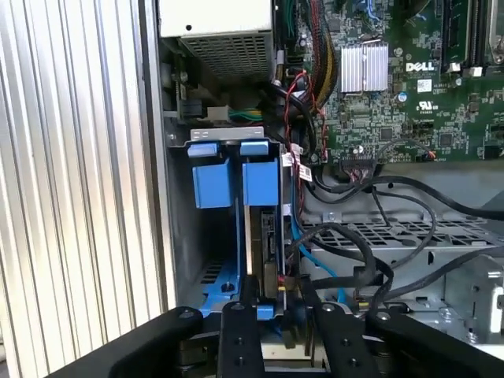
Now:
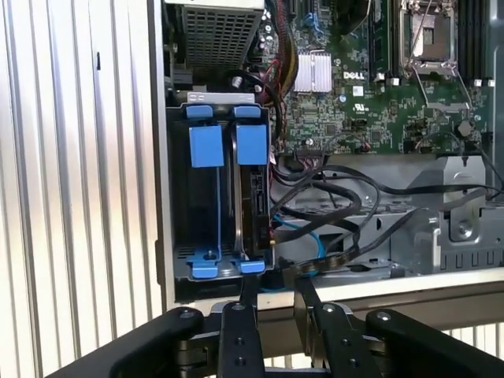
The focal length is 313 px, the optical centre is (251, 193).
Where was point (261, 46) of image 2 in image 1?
[302, 43]
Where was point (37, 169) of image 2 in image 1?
[93, 179]
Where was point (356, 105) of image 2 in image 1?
[421, 104]
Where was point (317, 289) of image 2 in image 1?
hidden
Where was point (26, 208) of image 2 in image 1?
[86, 213]
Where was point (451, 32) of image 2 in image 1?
out of view
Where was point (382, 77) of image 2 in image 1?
[457, 68]
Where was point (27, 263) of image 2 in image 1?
[89, 261]
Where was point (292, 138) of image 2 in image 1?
[338, 146]
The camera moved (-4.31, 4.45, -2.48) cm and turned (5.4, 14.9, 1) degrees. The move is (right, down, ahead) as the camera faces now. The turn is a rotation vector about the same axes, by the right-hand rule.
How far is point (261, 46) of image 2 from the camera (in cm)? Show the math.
Same point in image 1: (302, 43)
Lens distortion: small
With the camera's turn undone = (302, 43) rotated by (-5.4, -14.9, -1) degrees = (217, 79)
Disparity in x = 217 − 261 = -44 px
Pixels from centre = 217 − 251 = -34 px
Depth = (focal length × move right − pixels from centre × move ahead) ÷ disparity = (313 × (-4.31) − (-34) × (-2.48)) ÷ (-44) = (-1349.03 − 84.32) ÷ (-44) = -1433.35 ÷ (-44) = 32.6 cm
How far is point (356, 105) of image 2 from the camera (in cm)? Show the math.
Same point in image 1: (421, 104)
Lens distortion: small
With the camera's turn undone = (421, 104) rotated by (-5.4, -14.9, -1) degrees = (323, 140)
Disparity in y = 140 − 105 = 35 px
Pixels from centre = 140 − 193 = -53 px
Depth = (focal length × move down − pixels from centre × move ahead) ÷ disparity = (313 × 4.45 − (-53) × (-2.48)) ÷ 35 = (1392.85 − 131.44) ÷ 35 = 1261.41 ÷ 35 = 36.0 cm
